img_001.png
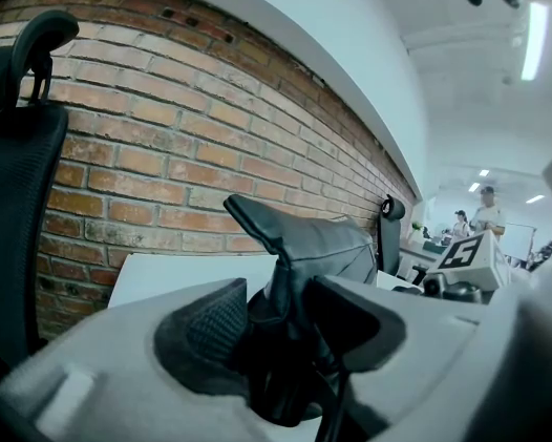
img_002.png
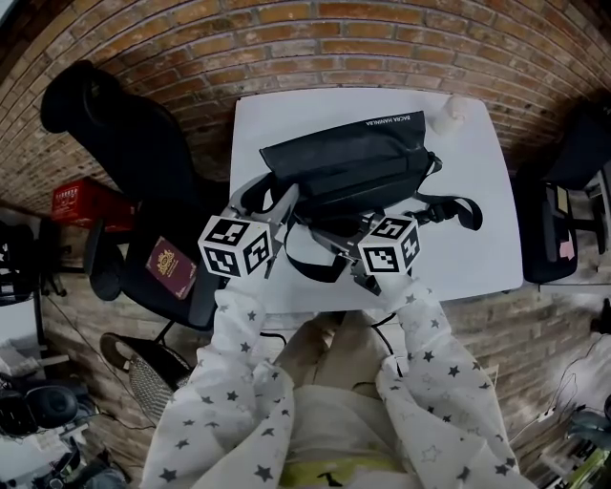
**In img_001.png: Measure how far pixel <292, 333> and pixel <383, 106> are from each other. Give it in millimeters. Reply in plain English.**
Close to 902 mm.

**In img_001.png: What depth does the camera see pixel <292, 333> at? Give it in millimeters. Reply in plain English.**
90 mm.

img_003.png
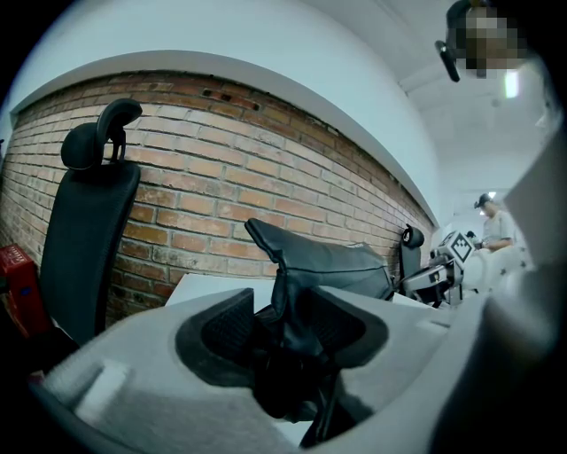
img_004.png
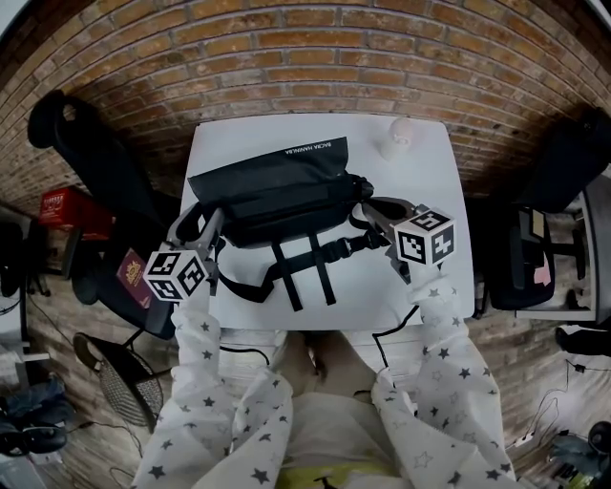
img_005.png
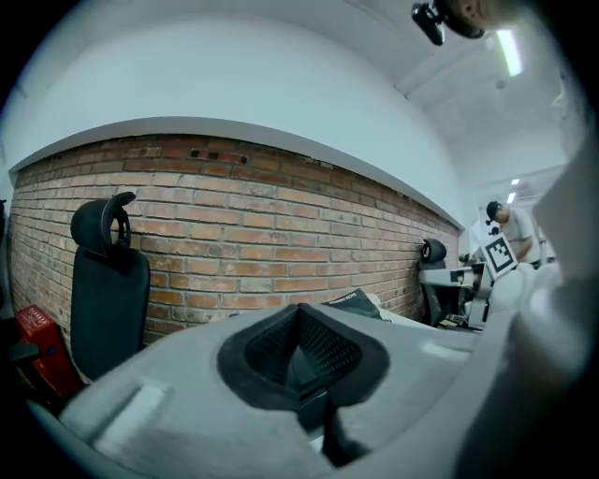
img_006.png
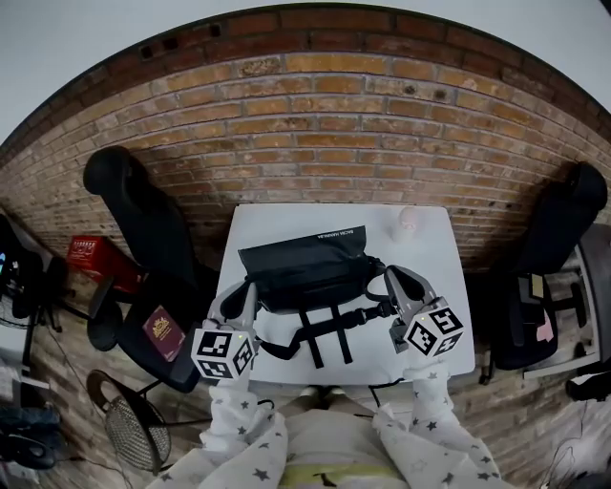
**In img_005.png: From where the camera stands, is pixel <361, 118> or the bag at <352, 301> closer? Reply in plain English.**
It looks like the bag at <352, 301> is nearer.

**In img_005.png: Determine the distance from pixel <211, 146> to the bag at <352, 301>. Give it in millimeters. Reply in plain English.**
My estimate is 691 mm.

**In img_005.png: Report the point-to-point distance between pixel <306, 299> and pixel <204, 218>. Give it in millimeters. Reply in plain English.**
Estimated: 489 mm.

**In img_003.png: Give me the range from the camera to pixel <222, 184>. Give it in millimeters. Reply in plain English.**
Approximately 391 mm.

